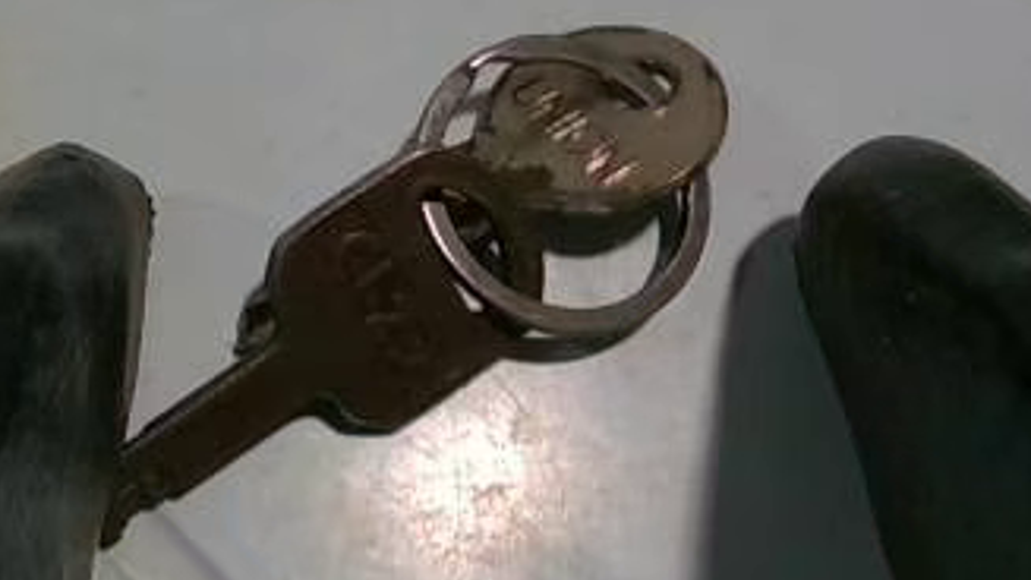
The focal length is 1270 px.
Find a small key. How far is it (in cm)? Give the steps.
Pixel: (370, 332)
Endpoints: (118, 479), (519, 211)
Size in pixels = sqrt((519 - 118)^2 + (479 - 211)^2) = 482 px
Real size ≈ 3.9 cm
Depth = focal length * real size / size in pixels = 1270 * 3.9 / 482 = 10.3 cm
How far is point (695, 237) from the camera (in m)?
0.108
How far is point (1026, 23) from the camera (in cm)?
12.4
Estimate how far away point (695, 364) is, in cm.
10.7
